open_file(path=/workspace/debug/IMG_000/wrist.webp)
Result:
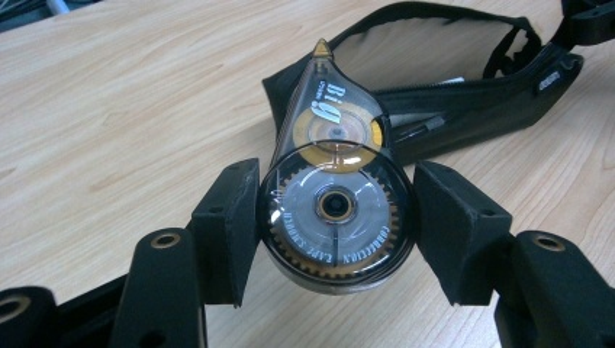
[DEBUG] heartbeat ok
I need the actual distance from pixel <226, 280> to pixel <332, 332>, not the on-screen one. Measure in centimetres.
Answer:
It's about 11.4 centimeters.
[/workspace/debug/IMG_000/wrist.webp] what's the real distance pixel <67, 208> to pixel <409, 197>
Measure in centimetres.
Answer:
I get 22.2 centimeters.
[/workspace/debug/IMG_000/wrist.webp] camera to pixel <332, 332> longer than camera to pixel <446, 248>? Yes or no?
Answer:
Yes
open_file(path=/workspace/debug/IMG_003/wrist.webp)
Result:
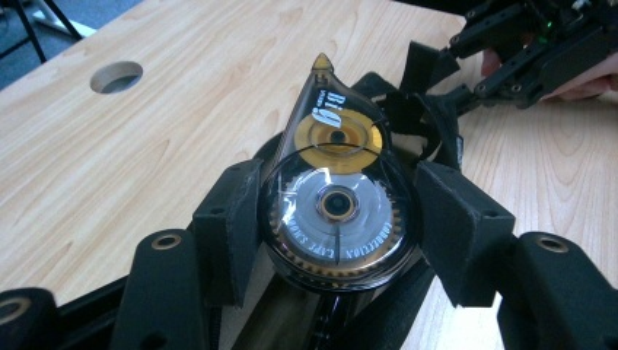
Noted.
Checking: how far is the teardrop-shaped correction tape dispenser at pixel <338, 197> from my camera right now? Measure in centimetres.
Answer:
The depth is 8.8 centimeters.
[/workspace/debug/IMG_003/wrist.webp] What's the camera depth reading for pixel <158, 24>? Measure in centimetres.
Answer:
Roughly 36.1 centimeters.
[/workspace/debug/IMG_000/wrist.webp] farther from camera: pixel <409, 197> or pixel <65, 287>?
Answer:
Pixel <65, 287> is the farther one.
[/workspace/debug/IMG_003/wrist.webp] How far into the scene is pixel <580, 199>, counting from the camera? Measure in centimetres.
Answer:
It's roughly 21.7 centimeters from the lens.
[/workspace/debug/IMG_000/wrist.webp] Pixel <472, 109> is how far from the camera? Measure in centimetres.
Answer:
Looks like 19.3 centimeters.
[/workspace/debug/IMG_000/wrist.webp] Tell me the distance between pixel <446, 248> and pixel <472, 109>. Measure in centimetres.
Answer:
Around 14.7 centimeters, point to point.
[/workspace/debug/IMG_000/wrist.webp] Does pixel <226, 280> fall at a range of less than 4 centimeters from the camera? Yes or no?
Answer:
No
